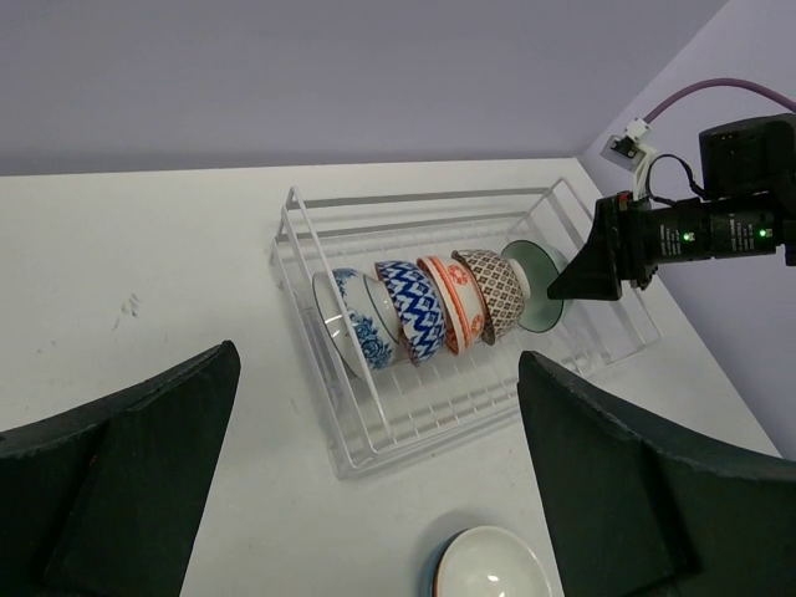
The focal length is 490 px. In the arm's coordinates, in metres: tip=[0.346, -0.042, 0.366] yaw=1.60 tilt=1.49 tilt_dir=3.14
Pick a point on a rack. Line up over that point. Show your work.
Rack: pixel (407, 411)
Spot straight below the gripper: (234, 534)
Gap right in the image ≈ 0.163 m
Gap up in the image ≈ 0.141 m
Image right, in the arm's axes = (cos(yaw), sin(yaw)) = (cos(1.60), sin(1.60)) = (-0.029, 1.000)
Image up, in the arm's axes = (-sin(yaw), cos(yaw)) = (-1.000, -0.029)
Move = gap right · image right + gap up · image up = 0.163 · (-0.029, 1.000) + 0.141 · (-1.000, -0.029) = (-0.146, 0.159) m
Target = tip + move = (0.346, -0.042) + (-0.146, 0.159) = (0.200, 0.117) m
Distance to move = √((-0.146)² + 0.159²) = 0.216 m
Lined up before moving (within 0.02 m)? 0.216 ≥ 0.02, so no
